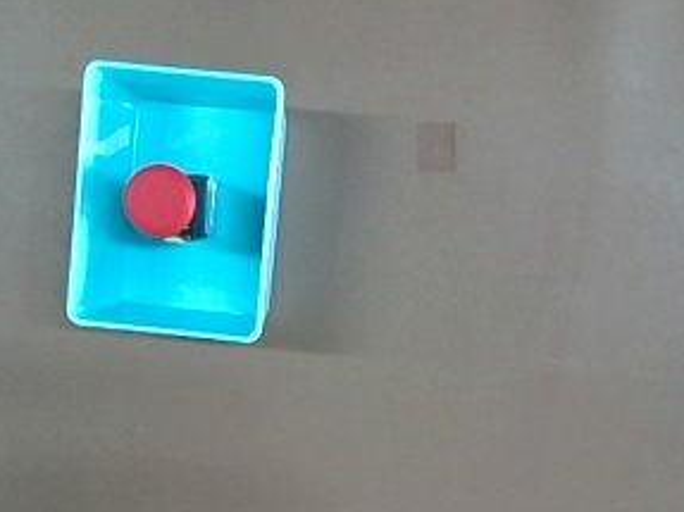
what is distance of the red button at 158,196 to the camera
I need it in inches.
approx. 19.4in
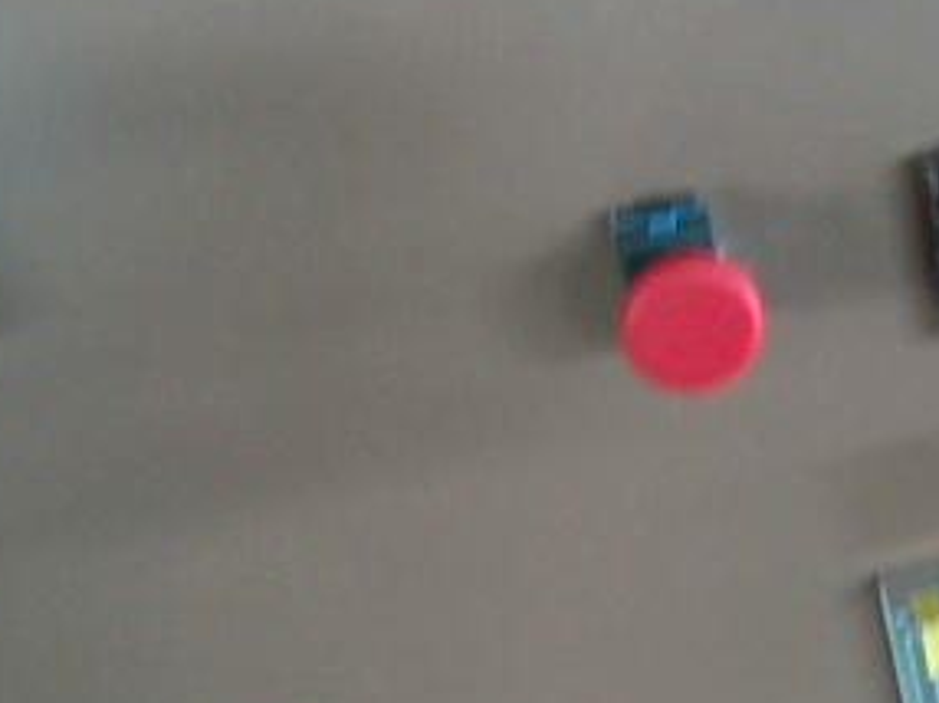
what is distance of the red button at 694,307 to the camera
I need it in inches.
approx. 13.2in
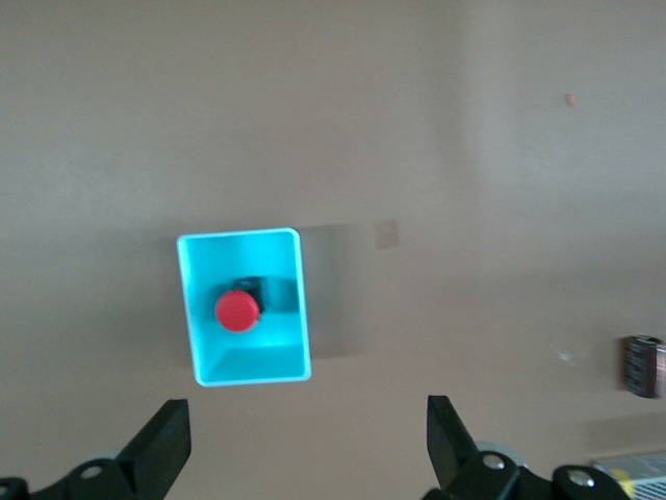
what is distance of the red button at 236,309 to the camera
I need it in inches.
approx. 14.3in
